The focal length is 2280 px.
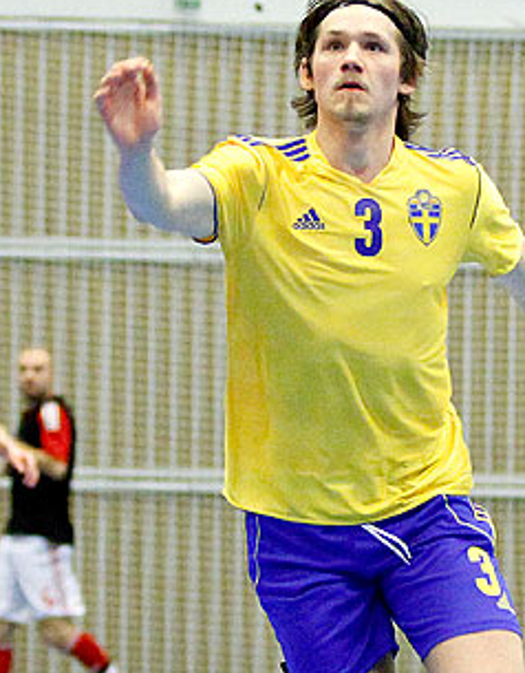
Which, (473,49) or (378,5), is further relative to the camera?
(473,49)

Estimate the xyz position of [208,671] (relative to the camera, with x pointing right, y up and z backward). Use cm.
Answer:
(-33, -205, -1401)

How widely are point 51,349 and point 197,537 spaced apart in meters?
1.46

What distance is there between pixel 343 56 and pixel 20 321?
864cm

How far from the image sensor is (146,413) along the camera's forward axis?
46.3 ft

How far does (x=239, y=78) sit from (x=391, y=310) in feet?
28.2

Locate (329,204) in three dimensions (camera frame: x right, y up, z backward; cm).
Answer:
(17, 33, -569)

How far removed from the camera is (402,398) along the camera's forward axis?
5.71 metres

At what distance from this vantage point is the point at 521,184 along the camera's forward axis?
1420cm

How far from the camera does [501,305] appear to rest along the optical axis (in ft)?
46.2

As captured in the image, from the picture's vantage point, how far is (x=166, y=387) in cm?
1410

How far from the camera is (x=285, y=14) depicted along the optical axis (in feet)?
46.2

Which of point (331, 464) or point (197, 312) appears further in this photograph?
point (197, 312)

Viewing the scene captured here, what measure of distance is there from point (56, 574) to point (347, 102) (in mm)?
7713

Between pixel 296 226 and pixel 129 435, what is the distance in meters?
8.52

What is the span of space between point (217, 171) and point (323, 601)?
3.56ft

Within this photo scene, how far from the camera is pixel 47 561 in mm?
12975

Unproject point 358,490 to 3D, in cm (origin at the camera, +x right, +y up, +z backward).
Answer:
(24, -38, -564)

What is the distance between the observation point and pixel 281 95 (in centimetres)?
1416

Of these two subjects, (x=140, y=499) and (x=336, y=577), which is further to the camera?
(x=140, y=499)

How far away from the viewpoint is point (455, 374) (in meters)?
14.2
